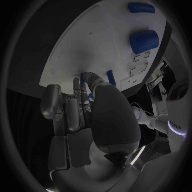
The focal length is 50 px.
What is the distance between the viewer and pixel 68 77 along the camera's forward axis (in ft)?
0.467

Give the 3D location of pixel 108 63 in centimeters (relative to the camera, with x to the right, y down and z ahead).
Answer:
(3.3, -5.9, 11.4)

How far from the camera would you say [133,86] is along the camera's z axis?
0.339 m

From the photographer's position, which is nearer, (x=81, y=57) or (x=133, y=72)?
(x=81, y=57)

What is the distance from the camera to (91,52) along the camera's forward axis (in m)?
0.084

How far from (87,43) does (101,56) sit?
35 mm

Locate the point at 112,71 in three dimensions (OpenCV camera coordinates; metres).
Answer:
(0.047, -0.051, 0.135)

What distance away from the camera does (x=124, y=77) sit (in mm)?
199

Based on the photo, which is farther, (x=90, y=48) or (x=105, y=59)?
(x=105, y=59)

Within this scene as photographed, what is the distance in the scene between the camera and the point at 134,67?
0.411 ft

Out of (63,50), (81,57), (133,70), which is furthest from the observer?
(133,70)

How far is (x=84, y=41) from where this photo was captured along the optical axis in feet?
0.214

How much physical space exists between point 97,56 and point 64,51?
0.059 metres

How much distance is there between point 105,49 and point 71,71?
81 millimetres

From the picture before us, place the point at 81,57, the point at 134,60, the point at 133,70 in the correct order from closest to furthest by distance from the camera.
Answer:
1. the point at 81,57
2. the point at 134,60
3. the point at 133,70

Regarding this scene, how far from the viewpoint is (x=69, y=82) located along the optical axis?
0.159 metres

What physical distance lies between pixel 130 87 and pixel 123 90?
57 millimetres

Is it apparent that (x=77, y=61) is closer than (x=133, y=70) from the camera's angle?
Yes

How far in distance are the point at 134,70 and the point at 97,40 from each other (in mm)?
144

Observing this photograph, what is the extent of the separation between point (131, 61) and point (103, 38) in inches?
4.71

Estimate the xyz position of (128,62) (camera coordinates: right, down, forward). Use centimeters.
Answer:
(10.3, -8.0, 13.5)

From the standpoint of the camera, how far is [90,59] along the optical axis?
0.316ft

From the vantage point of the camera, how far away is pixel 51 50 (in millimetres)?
72
